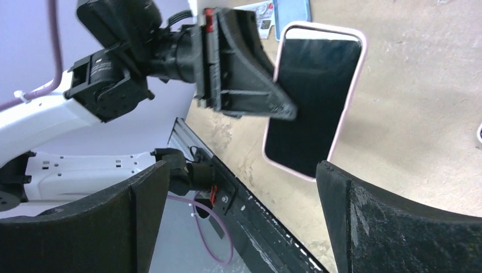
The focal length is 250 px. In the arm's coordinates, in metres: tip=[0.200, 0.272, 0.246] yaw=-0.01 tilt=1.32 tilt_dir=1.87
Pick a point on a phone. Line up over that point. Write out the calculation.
Phone: pixel (321, 50)
Spot straight below the gripper: (396, 187)
Offset right in the image ≈ 0.018 m (as if seen from straight overhead; perspective puts the point's pixel left of the landing spot)
Offset up in the image ≈ 0.104 m
Image right, in the arm's axes = (cos(yaw), sin(yaw)) = (cos(-0.01), sin(-0.01)) = (1.000, -0.010)
Image up, in the arm's axes = (-sin(yaw), cos(yaw)) = (0.010, 1.000)
Move = offset right × image right + offset up × image up = 0.018 × (1.000, -0.010) + 0.104 × (0.010, 1.000) = (0.019, 0.104) m
New position = tip + move = (0.200, 0.272) + (0.019, 0.104) = (0.219, 0.376) m
Distance to move = √(0.019² + 0.104²) = 0.106 m
Already lined up (within 0.02 m)? 0.106 ≥ 0.02, so no
